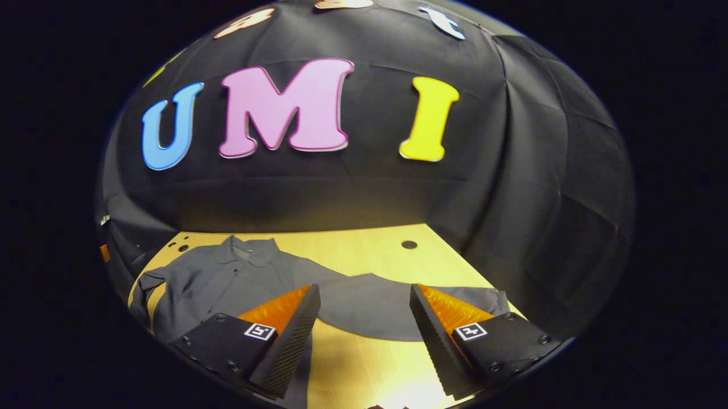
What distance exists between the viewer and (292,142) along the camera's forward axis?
1.434 ft

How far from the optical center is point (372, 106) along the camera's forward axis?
0.443 metres

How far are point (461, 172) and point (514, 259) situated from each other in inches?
19.81

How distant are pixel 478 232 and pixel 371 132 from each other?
72.7 cm

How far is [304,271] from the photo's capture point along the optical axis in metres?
0.433

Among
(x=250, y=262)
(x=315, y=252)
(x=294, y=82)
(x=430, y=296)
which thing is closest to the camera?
(x=430, y=296)

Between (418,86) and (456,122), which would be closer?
(418,86)

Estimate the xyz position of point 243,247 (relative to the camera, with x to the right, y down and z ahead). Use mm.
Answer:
(-381, 139, 468)

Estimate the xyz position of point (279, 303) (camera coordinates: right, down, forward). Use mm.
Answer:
(-59, 74, 99)

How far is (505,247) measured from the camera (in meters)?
0.627

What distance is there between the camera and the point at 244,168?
44.1 cm

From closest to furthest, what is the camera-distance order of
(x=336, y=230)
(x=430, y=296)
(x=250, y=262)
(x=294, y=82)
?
(x=430, y=296) < (x=294, y=82) < (x=250, y=262) < (x=336, y=230)

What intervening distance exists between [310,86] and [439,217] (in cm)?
75.2

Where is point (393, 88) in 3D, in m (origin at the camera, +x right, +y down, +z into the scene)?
(0.084, -0.402, 0.422)

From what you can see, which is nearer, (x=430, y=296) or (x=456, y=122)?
(x=430, y=296)

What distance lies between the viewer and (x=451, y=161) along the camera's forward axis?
61.9cm

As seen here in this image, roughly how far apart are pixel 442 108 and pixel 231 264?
2.824ft

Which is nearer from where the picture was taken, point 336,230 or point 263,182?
point 263,182

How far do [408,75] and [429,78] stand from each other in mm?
77

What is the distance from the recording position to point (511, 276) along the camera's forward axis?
57.1cm

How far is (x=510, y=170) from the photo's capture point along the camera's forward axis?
60.9 cm

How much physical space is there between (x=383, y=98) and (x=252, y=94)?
371mm

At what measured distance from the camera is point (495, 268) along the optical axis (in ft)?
2.168
